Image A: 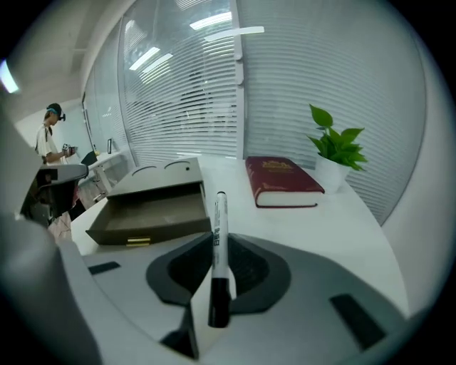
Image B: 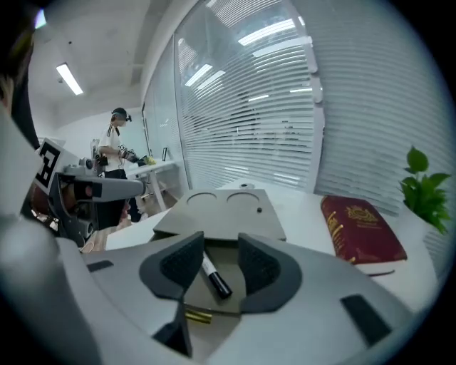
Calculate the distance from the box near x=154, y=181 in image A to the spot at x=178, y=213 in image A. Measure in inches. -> 4.2
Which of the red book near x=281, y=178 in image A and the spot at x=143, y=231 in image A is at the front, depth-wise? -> spot at x=143, y=231 in image A
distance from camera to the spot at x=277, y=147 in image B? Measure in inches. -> 16.2
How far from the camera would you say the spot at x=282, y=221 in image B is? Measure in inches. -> 9.7
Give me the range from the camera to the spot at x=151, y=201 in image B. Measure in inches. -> 67.7
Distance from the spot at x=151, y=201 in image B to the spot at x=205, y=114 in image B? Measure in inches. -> 70.7
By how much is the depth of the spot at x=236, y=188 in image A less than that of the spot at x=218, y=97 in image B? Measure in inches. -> 9.4
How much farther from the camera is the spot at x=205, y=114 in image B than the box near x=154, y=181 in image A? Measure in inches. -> 16.6
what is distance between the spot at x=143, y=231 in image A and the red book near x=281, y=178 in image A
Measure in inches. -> 11.5
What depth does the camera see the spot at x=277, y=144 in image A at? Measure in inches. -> 16.8
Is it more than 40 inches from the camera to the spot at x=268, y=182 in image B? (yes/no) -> no
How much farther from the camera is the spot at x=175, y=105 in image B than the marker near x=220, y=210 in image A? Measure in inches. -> 28.1
